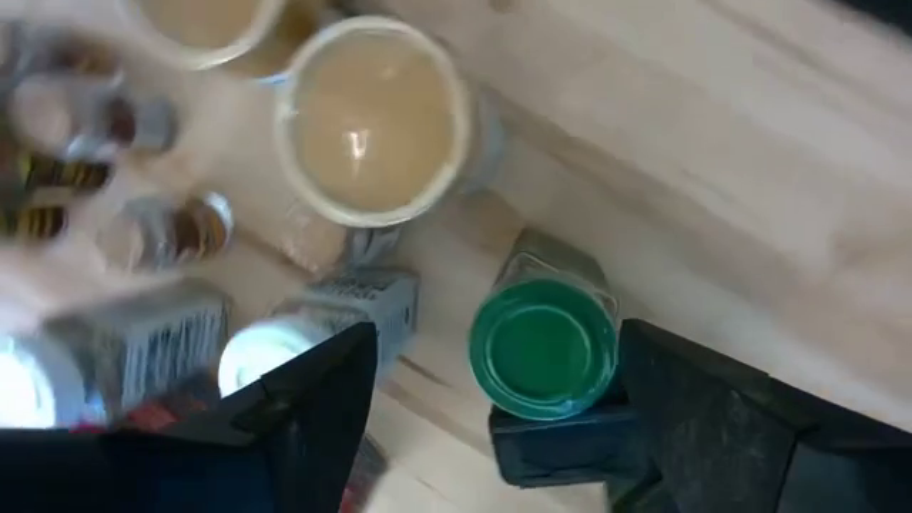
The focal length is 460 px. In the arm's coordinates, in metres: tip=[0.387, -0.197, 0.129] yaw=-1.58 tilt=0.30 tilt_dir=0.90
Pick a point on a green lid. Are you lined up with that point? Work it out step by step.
Green lid: at (543, 339)
Where the gripper would land: (517, 310)
Error right in the image ≈ 0.008 m
Error up in the image ≈ -0.009 m
Image right, in the arm's axes = (cos(yaw), sin(yaw)) = (cos(-1.58), sin(-1.58)) = (-0.009, -1.000)
Image up, in the arm's axes = (-sin(yaw), cos(yaw)) = (1.000, -0.009)
Move = error right × image right + error up × image up = 0.008 × (-0.009, -1.000) + (-0.009) × (1.000, -0.009) = (-0.009, -0.008) m
New position = tip + move = (0.387, -0.197) + (-0.009, -0.008) = (0.378, -0.205) m
Length of the move = √((-0.009)² + (-0.008)²) = 0.012 m
Lined up (within 0.02 m)? 0.012 < 0.02, so yes
